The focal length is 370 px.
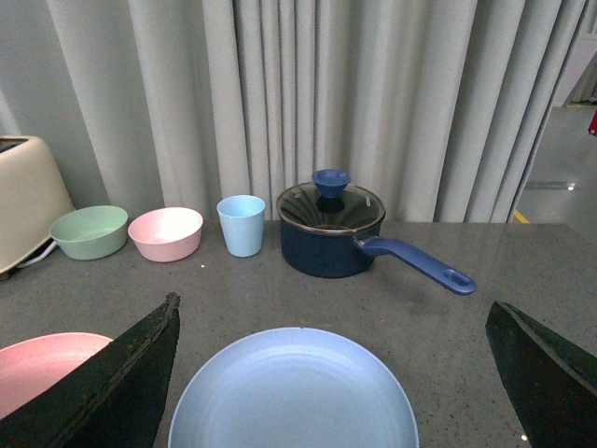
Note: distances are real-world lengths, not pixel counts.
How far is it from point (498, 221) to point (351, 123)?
1.209 ft

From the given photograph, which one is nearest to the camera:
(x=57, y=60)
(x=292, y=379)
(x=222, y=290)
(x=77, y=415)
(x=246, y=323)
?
(x=77, y=415)

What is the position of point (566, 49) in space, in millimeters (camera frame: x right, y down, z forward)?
(409, -273, 563)

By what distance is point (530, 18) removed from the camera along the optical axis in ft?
1.774

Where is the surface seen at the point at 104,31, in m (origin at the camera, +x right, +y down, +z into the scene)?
(-0.302, -0.307, 0.572)

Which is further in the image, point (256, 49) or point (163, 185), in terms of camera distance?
point (163, 185)

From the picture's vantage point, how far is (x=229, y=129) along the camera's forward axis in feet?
2.068

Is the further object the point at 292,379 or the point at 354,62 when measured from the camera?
the point at 354,62

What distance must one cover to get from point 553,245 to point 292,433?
0.596 m

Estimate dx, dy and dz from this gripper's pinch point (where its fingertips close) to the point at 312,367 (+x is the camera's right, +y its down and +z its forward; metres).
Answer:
(0.008, 0.133, 0.315)

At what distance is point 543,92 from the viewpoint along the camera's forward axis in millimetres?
595

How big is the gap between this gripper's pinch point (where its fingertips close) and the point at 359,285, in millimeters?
475

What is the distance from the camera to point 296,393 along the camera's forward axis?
0.390 metres

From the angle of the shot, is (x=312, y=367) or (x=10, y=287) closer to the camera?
(x=312, y=367)

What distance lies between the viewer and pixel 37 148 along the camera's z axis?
1.997 ft

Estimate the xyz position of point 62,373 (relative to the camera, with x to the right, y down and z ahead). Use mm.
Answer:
(-254, 156, 395)

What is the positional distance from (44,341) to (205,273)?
0.752 feet

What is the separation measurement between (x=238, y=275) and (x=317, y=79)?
341 mm

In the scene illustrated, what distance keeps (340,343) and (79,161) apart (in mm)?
589

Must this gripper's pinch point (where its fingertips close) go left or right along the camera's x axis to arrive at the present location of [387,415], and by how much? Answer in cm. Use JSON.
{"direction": "right", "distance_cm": 7.8}

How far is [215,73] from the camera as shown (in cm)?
58.2

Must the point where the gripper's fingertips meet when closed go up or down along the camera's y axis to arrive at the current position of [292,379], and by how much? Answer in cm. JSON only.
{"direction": "down", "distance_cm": 14.2}

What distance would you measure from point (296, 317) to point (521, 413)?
424mm

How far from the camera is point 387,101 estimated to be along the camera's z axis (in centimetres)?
62.7

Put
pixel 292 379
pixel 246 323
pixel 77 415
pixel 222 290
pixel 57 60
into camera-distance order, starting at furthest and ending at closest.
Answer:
pixel 57 60 → pixel 222 290 → pixel 246 323 → pixel 292 379 → pixel 77 415

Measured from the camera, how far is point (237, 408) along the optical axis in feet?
1.224

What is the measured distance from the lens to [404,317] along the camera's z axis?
19.72 inches
